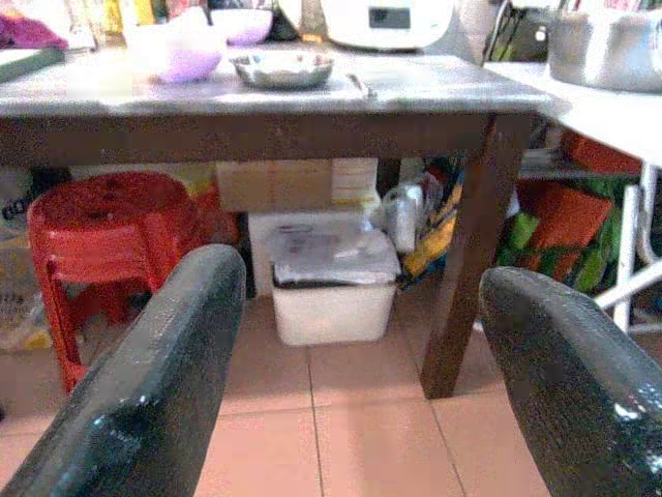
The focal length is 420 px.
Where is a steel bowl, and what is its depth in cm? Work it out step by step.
Position in the image: (265, 75)
Edges: (236, 68), (331, 72)
Apparent span = √((331 − 236)² + (72 − 68)²) = 95 px
Physical span ≈ 13.5 cm
Distance = focal length × physical span / apparent span = 420 × 13.5 / 95 = 59.7 cm
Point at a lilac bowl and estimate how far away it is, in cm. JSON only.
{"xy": [244, 26], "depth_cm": 93.7}
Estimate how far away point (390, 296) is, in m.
1.109
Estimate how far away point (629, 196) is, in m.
0.830
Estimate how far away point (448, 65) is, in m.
0.808
